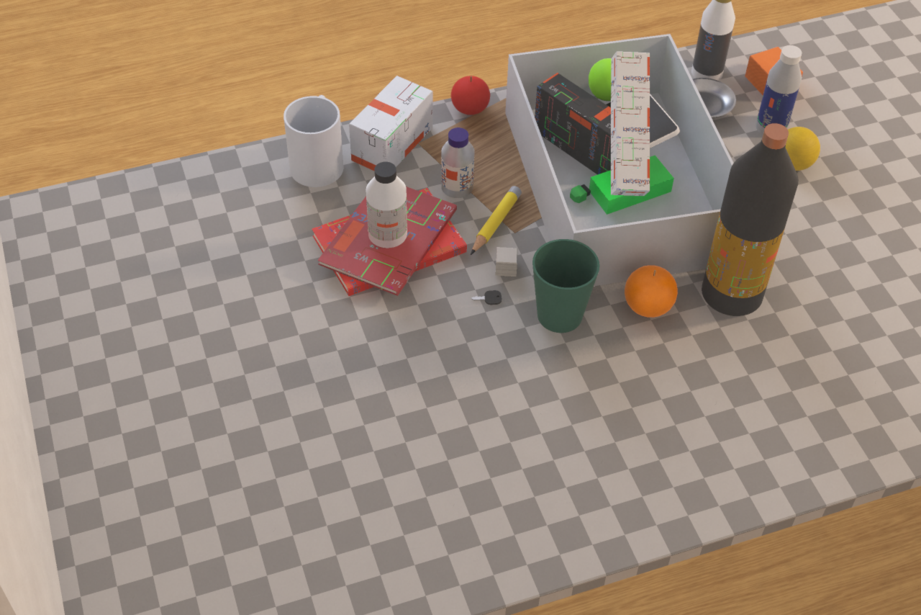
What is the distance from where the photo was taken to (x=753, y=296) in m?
1.818

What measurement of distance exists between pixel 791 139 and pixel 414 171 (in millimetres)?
577

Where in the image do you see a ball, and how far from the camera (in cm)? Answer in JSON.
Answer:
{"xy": [802, 147], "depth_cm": 198.3}

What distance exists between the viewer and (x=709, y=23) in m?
2.077

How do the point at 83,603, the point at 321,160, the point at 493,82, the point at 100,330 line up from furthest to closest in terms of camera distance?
1. the point at 493,82
2. the point at 321,160
3. the point at 100,330
4. the point at 83,603

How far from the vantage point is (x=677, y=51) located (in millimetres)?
2024

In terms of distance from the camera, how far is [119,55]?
11.673 ft

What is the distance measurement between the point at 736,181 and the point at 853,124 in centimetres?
52.1

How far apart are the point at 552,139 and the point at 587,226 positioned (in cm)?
18.2

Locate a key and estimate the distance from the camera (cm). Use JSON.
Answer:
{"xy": [490, 297], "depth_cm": 185.7}

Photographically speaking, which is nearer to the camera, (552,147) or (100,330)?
(100,330)

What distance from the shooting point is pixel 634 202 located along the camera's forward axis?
6.468ft

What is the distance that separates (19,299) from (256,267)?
0.333m

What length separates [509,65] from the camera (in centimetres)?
202.3

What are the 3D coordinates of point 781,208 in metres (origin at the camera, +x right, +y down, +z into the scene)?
(0.412, -0.127, 1.684)

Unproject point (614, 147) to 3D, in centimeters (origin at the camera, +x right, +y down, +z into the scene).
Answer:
(21.8, -22.8, 186.2)

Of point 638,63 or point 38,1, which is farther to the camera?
point 38,1

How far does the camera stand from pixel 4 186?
323.8 centimetres

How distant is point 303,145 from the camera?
192.8 cm
